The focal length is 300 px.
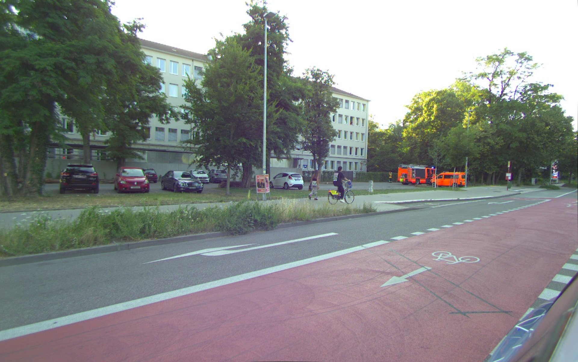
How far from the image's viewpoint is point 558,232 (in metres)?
8.32

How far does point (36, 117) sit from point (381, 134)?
7478 cm

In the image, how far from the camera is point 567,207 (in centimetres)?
1501

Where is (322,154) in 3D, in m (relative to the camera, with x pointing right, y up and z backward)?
(5.41, 3.25, -43.53)

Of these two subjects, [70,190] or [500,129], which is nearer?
[70,190]

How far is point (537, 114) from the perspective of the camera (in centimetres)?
4540

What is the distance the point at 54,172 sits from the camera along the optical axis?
29403 millimetres

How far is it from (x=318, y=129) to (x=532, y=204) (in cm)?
2715

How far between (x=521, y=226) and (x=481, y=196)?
1540 centimetres

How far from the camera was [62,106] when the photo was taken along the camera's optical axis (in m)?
13.4

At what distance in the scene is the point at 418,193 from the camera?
22769 mm

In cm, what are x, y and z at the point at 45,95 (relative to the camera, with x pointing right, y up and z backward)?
(-1043, 344, -1299)

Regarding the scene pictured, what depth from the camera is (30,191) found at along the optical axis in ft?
43.4

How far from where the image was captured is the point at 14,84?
10.4 meters

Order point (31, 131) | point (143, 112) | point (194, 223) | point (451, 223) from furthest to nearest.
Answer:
point (143, 112) → point (31, 131) → point (451, 223) → point (194, 223)

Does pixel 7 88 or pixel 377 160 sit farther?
pixel 377 160

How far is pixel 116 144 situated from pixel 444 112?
178ft

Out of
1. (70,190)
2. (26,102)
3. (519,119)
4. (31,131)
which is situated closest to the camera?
(26,102)

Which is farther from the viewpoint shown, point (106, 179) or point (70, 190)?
point (106, 179)

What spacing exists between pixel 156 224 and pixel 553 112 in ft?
190

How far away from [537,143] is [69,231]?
6061cm

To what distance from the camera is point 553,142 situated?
144 feet

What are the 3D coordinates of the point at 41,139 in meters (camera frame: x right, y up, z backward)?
(-10.77, 1.62, -13.20)
